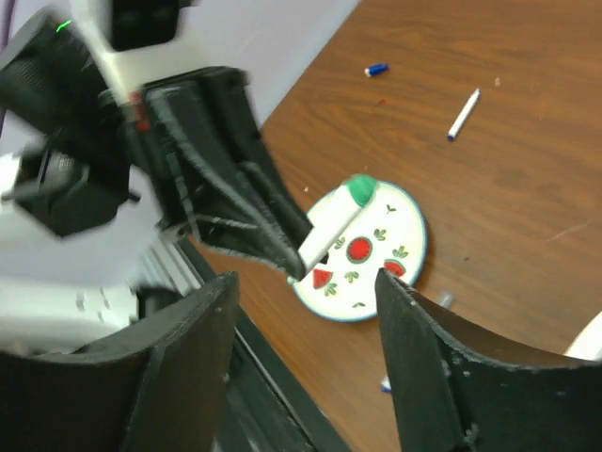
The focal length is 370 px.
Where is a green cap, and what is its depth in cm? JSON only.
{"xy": [360, 185], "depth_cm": 15.2}
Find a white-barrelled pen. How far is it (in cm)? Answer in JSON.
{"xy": [471, 103], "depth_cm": 51.8}
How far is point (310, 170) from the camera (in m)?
0.641
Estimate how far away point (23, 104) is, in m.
0.229
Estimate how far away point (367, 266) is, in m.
0.499
